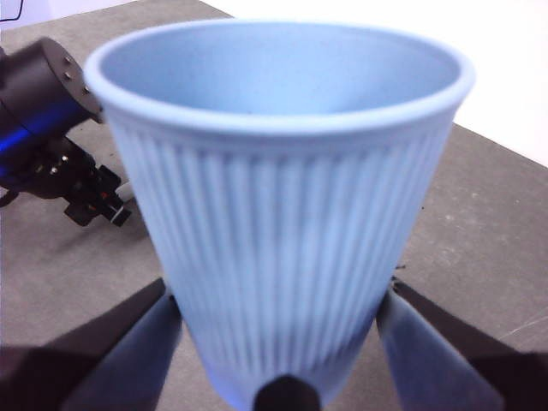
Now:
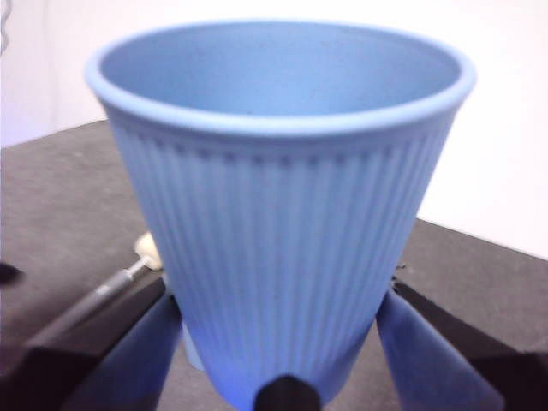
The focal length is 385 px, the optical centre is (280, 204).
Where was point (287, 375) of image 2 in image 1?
moved
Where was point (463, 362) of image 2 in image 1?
on the gripper
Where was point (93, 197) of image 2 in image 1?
hidden
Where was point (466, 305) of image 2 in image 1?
[528, 239]
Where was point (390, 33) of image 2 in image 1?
moved
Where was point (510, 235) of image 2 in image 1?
out of view
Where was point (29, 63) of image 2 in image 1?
out of view
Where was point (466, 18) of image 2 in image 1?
out of view
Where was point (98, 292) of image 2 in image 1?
hidden
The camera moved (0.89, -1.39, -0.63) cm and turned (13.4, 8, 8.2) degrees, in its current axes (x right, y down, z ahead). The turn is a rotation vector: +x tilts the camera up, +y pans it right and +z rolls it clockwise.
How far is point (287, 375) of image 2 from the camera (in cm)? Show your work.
In image 1: it moved, so can't triangulate
Estimated depth ~ 9.6 cm
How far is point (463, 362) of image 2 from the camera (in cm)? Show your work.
In image 1: it moves with the camera, so can't triangulate
Estimated depth ~ 8.0 cm
